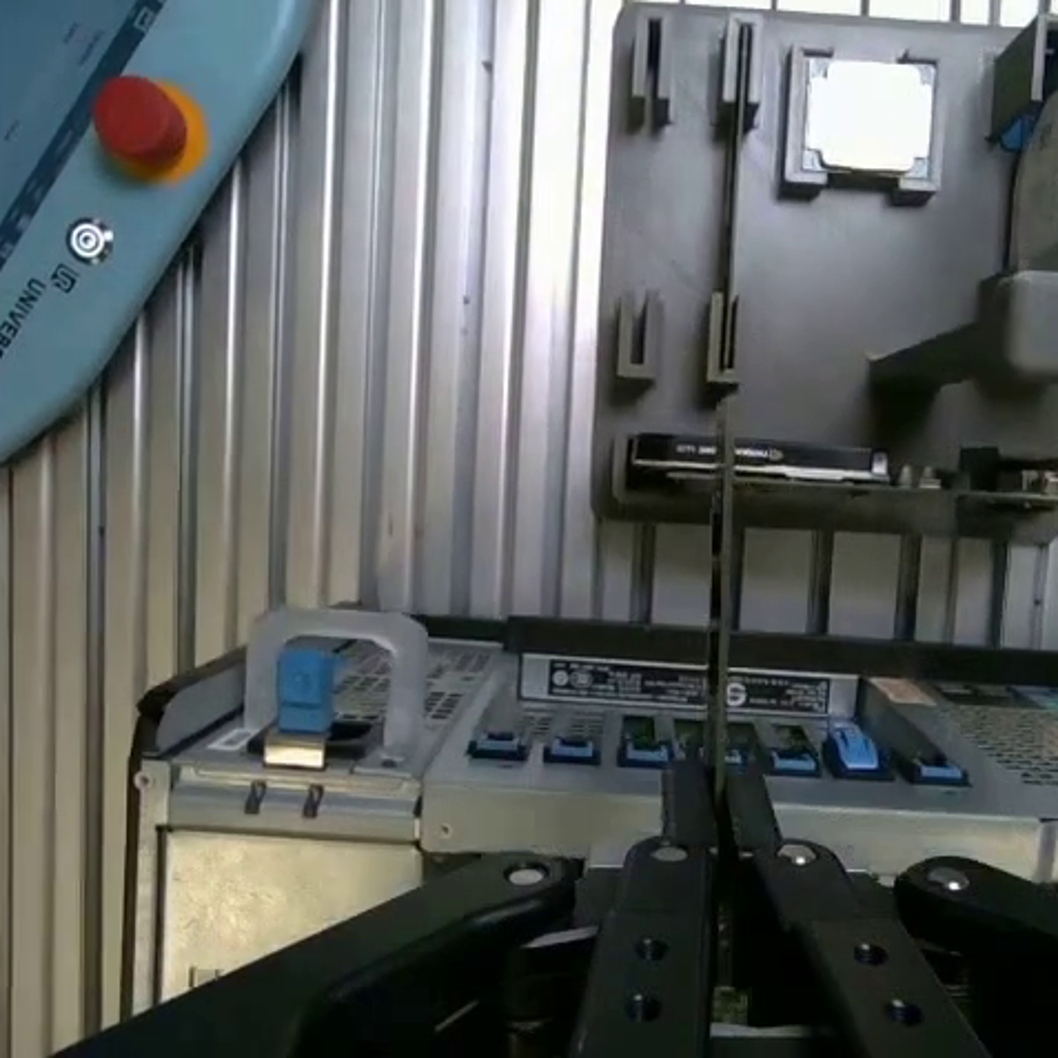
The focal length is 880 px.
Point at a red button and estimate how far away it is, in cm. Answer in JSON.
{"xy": [140, 125], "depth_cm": 31.2}
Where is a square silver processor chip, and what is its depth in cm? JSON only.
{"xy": [870, 109], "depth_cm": 35.1}
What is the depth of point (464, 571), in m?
0.38
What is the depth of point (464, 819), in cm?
21.7
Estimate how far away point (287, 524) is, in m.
0.38
